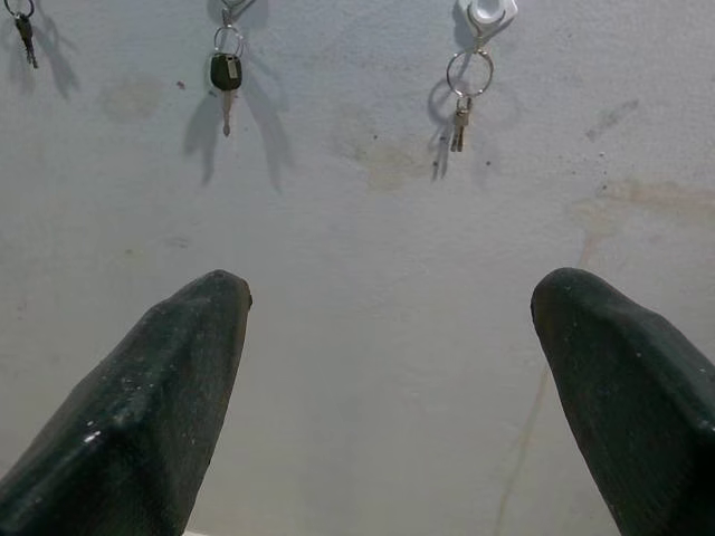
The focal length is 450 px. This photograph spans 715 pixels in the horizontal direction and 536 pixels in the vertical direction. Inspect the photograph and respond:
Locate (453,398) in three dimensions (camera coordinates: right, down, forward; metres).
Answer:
(0.133, 0.185, 0.597)

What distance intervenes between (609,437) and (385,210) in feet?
1.437

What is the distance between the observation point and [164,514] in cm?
6.7

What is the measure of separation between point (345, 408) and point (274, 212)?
296 mm

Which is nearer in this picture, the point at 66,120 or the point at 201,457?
the point at 201,457

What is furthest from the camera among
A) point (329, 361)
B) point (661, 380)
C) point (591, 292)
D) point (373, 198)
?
point (329, 361)

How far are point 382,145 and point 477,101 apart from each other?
10.3 cm

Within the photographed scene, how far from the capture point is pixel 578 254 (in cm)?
49.0

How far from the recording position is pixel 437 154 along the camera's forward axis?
0.469 metres

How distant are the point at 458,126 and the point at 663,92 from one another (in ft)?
0.606

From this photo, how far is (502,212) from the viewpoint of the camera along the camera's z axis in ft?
1.588

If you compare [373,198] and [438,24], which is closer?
[438,24]

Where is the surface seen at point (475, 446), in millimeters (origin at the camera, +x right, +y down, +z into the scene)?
(171, 262, 627)

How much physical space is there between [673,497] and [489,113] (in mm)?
429

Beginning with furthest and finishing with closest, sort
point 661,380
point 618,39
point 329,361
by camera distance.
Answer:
point 329,361, point 618,39, point 661,380

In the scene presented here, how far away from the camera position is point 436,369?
0.582 metres

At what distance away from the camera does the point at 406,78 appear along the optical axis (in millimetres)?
442

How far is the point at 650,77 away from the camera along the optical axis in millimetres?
410

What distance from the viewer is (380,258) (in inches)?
20.84

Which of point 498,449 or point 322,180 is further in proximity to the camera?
point 498,449

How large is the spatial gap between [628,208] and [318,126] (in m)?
0.331

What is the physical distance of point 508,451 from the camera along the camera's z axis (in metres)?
0.622

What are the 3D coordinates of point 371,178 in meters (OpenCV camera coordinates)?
(0.020, -0.087, 0.492)
